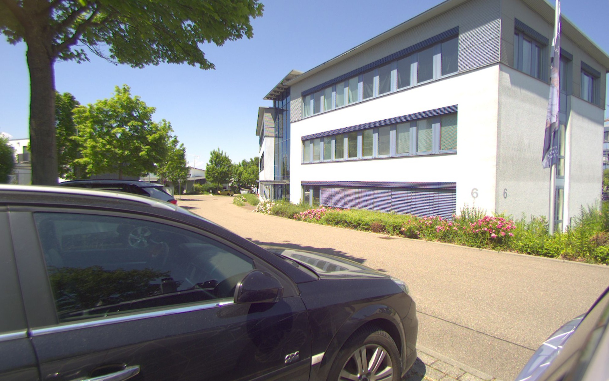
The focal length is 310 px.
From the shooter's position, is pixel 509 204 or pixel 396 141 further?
pixel 396 141

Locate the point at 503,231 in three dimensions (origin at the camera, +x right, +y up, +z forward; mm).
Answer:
(5502, -1173, 8523)

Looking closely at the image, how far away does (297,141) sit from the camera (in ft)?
78.8

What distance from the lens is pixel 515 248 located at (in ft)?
27.8

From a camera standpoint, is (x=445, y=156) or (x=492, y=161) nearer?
(x=492, y=161)

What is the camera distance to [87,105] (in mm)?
20761

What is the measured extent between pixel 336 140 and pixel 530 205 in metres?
10.9

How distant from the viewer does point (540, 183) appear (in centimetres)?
1411

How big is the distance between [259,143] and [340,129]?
1288 inches

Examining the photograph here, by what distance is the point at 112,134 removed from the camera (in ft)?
71.3

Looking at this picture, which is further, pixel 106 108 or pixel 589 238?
pixel 106 108

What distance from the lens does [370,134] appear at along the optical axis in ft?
59.3

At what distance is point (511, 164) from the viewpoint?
12609mm

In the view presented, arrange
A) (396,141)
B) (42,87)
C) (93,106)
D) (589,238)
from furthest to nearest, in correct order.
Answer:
1. (93,106)
2. (396,141)
3. (589,238)
4. (42,87)

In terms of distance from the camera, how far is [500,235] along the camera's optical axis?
8672mm

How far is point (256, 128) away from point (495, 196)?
37.8m

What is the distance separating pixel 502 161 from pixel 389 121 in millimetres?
5899

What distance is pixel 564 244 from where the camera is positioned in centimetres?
775

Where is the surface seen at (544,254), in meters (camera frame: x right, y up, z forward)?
(6.05, -1.61, 7.80)

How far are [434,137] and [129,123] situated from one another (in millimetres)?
19690

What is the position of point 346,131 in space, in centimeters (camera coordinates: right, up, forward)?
(285, 330, 1962)

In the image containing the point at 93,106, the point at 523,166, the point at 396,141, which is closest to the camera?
the point at 523,166

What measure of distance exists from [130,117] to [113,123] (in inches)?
93.6
